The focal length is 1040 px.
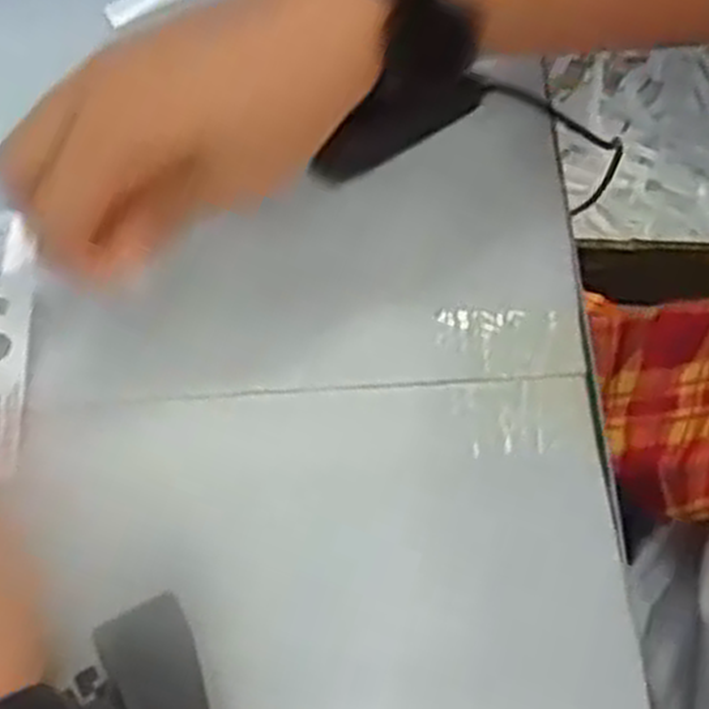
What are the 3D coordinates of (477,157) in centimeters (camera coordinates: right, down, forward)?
(4.9, -7.9, 41.0)

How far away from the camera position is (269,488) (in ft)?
1.240

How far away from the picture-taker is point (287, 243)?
1.310 ft

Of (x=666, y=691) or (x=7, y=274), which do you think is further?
(x=666, y=691)

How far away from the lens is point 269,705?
1.146 feet

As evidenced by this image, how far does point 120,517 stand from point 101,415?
0.035 meters

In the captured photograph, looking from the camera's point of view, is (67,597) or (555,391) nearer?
(67,597)

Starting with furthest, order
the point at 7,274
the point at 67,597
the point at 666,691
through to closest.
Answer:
the point at 666,691 → the point at 7,274 → the point at 67,597

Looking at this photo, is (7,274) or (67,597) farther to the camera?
(7,274)

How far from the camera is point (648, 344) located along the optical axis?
491 mm

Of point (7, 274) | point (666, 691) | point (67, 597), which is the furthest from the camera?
point (666, 691)

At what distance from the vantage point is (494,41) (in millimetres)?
373

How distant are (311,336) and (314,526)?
68 mm

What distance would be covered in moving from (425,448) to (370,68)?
141 mm

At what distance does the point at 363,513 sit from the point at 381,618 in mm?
35

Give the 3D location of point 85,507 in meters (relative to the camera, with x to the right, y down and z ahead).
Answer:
(-0.091, 0.050, 0.360)

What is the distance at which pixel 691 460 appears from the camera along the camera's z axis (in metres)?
0.425

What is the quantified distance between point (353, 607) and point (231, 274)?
12.6 cm

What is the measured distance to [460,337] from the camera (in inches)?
15.52

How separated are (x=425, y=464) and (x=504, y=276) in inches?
3.09

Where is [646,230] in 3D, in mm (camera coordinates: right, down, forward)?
(259, -111, 916)

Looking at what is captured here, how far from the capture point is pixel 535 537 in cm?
37.7

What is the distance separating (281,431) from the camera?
1.256ft
